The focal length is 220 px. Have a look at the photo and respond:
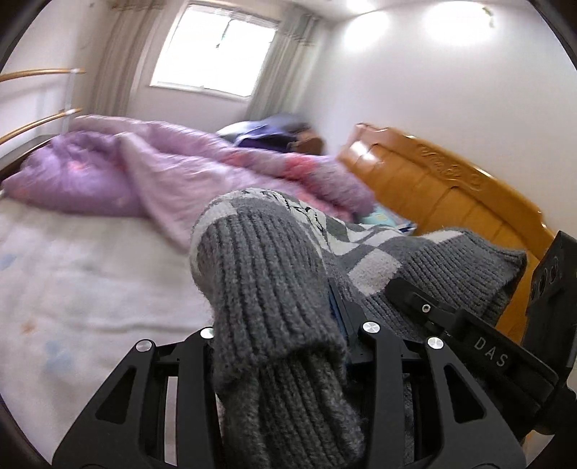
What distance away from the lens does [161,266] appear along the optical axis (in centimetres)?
48.4

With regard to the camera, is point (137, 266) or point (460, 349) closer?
point (460, 349)

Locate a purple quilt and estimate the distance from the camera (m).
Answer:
(144, 170), 0.574 m

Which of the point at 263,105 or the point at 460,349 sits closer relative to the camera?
the point at 460,349

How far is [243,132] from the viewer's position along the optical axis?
207.8 centimetres

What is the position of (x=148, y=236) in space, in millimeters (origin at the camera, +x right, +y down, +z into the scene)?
(-396, 15, 544)

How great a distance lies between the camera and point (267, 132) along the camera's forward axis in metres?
1.964

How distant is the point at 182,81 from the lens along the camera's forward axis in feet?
7.303

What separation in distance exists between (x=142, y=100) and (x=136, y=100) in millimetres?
91

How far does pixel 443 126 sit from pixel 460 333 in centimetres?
143.8

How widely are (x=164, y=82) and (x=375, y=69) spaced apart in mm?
2549

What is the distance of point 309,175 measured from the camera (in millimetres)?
764

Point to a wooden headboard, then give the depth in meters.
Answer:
(451, 188), 0.877 meters

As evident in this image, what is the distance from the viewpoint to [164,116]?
2296 millimetres

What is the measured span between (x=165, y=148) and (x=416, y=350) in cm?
120.0

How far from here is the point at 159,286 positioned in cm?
43.3

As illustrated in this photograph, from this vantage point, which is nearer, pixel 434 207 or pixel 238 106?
pixel 434 207

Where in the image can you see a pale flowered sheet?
[72,289]

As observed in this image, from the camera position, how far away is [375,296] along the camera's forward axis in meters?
0.125

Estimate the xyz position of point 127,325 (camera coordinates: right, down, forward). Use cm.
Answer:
(-30.7, 18.1, 31.6)
